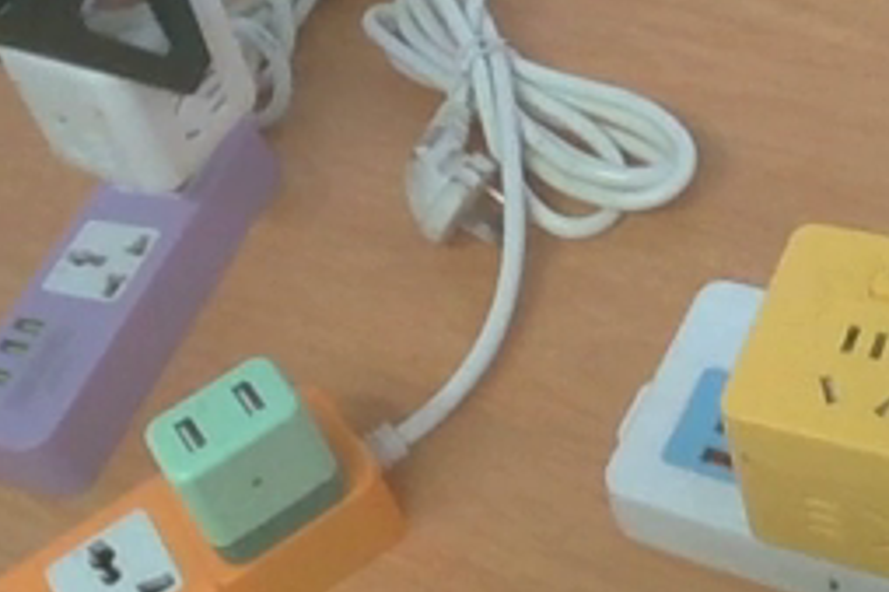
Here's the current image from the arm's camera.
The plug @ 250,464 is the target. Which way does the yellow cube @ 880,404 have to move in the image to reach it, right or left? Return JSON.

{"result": "left"}

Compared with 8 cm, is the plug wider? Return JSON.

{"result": false}

